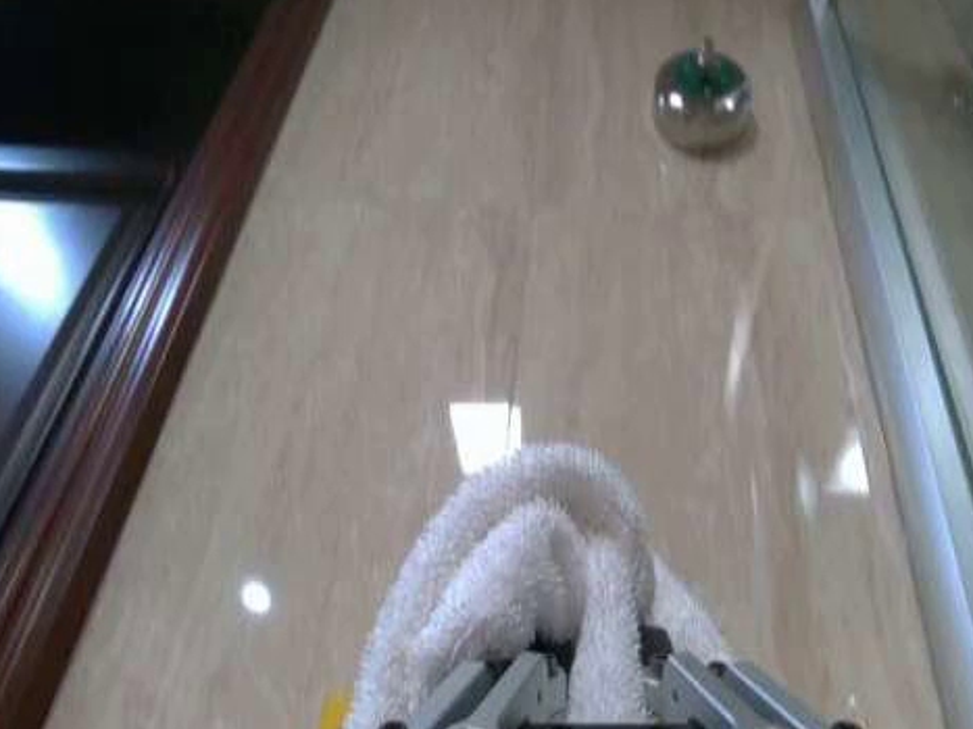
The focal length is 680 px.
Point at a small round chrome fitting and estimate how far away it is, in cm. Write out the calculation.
Pixel: (705, 101)
Opposite edges: (655, 100), (750, 89)
Apparent size = √((750 - 655)² + (100 - 89)²) = 96 px
Physical size ≈ 9.0 cm
Depth = focal length · physical size / apparent size = 680 · 9.0 / 96 = 63.8 cm
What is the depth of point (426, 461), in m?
0.472
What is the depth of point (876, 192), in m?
0.542
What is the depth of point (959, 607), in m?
0.383
